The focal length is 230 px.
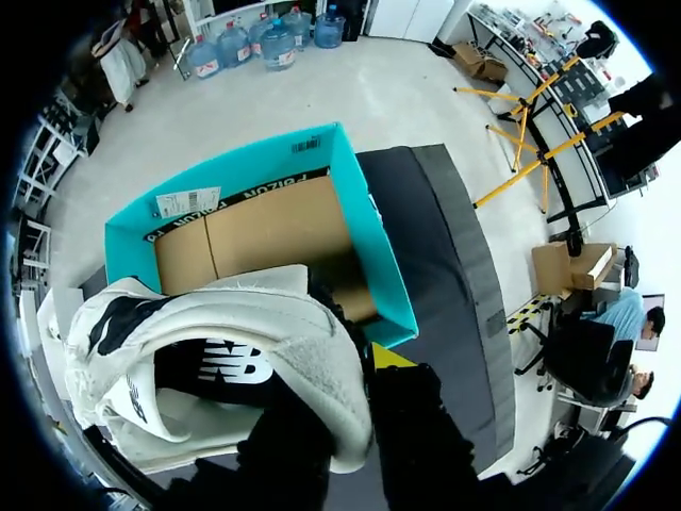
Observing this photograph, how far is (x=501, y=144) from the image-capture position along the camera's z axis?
1512 millimetres

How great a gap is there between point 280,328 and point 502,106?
2587 millimetres

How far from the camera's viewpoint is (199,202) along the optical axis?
29.2 cm

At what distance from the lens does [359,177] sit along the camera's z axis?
0.833 feet

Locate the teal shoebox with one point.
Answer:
(356, 228)

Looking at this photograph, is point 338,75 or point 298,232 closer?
point 298,232

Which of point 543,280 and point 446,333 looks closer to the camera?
point 446,333

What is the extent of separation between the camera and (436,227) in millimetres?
429

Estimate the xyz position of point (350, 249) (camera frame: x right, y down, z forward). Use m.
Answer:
(-0.010, -0.021, 0.386)

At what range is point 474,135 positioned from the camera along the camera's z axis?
1.458m

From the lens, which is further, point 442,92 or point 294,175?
point 442,92

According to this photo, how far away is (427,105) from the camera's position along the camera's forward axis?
1.421 meters

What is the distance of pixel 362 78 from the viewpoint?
1364 millimetres

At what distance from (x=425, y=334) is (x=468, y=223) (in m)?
0.258

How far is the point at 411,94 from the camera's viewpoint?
1414 millimetres

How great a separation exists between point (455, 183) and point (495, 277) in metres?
0.234

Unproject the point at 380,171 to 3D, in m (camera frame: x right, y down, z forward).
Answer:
(0.048, -0.181, 0.422)

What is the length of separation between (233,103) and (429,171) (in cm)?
162.9
